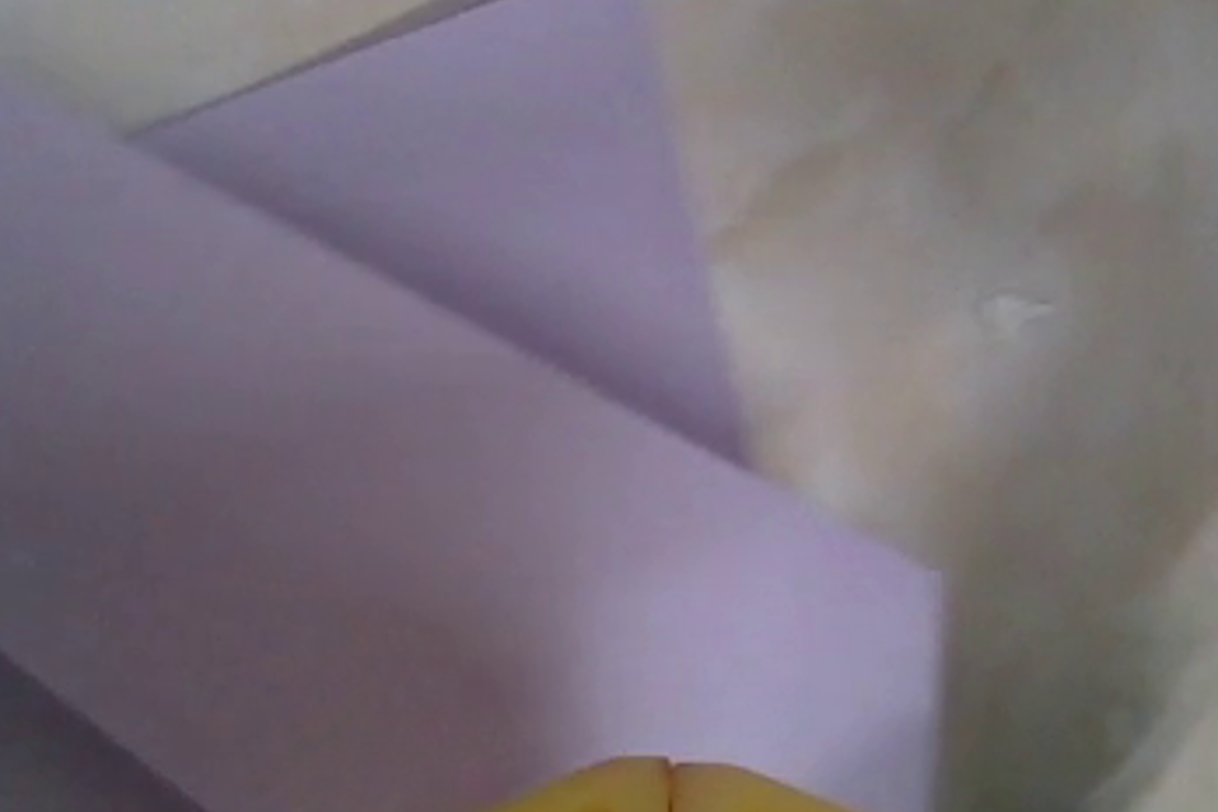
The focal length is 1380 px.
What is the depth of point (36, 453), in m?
0.079
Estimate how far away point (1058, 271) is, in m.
0.179
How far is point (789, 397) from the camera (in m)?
0.140
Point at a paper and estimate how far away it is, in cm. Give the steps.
Position in the image: (351, 565)
Opposite edges: (176, 783), (433, 306)
Size in pixels = sqrt((433 - 176)**2 + (783 - 306)**2) = 542 px
Actual size ~ 3.5 cm
Depth = focal length * actual size / size in pixels = 1380 * 3.5 / 542 = 8.9 cm
